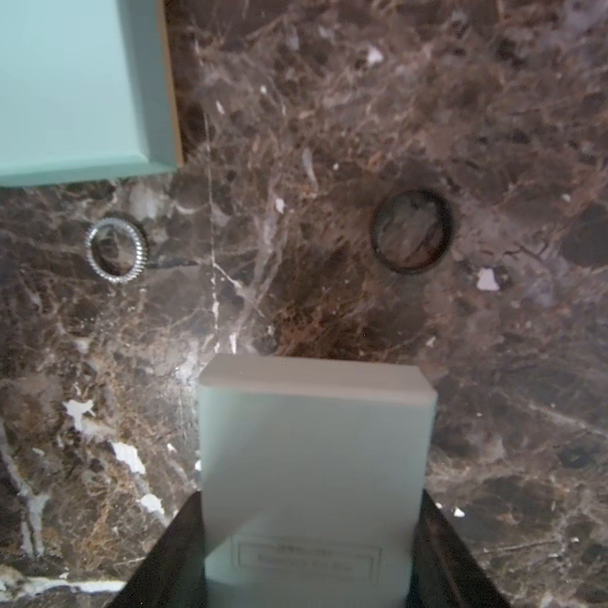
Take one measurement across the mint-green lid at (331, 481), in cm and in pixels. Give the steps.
True size ≈ 5.0 cm
Edges: (200, 481), (424, 481)
Size in pixels = 424 - 200 = 224 px
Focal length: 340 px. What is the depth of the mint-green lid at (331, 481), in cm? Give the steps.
Depth = focal length * true size / size in pixels = 340 * 5.0 / 224 = 7.6 cm
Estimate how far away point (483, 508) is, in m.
0.123
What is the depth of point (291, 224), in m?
0.106
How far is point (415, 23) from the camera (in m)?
0.091
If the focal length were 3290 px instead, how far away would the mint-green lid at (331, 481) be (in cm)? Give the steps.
Depth = focal length * true size / size in pixels = 3290 * 5.0 / 224 = 73.4 cm
